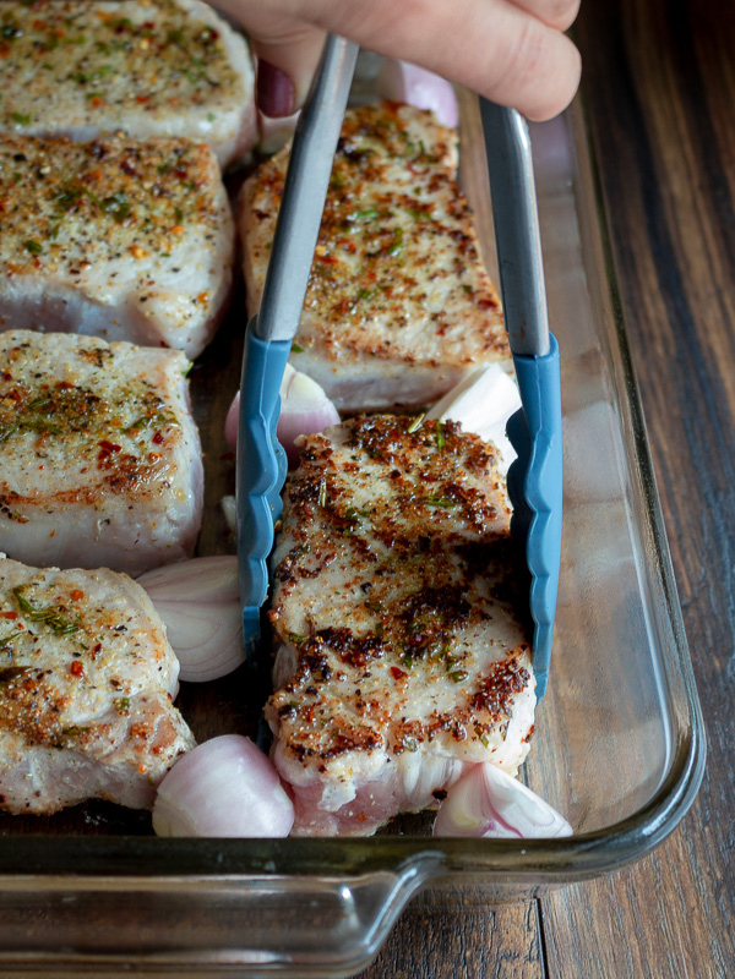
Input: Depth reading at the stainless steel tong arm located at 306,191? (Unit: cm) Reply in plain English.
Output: The stainless steel tong arm located at 306,191 sits about 37.8 cm away.
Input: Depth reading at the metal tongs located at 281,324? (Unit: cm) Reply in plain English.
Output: The metal tongs located at 281,324 sits about 39.6 cm away.
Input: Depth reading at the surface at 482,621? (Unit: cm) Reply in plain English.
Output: The surface at 482,621 sits about 44.1 cm away.
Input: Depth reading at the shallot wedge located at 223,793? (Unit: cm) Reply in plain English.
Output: The shallot wedge located at 223,793 sits about 42.2 cm away.
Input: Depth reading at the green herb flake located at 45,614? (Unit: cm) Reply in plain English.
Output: The green herb flake located at 45,614 sits about 44.3 cm away.
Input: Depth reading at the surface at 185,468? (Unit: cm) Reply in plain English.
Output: The surface at 185,468 sits about 48.6 cm away.
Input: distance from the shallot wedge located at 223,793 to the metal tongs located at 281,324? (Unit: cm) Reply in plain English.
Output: It's about 12.2 cm.
